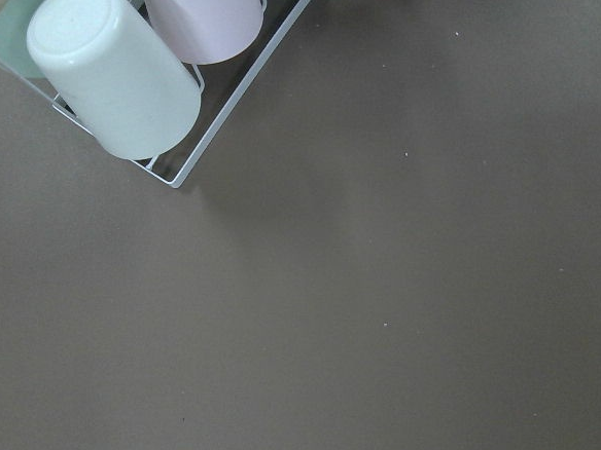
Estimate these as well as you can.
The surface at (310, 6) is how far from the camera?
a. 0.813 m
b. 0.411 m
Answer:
b. 0.411 m
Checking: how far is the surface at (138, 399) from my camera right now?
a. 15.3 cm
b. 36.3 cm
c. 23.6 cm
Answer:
b. 36.3 cm
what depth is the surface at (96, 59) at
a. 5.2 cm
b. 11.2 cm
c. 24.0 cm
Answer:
c. 24.0 cm
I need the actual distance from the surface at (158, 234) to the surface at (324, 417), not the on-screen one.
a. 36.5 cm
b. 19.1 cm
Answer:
b. 19.1 cm
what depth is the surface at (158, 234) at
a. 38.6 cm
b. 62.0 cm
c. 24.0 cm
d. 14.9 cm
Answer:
a. 38.6 cm
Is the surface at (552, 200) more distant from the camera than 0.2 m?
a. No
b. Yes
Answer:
b. Yes
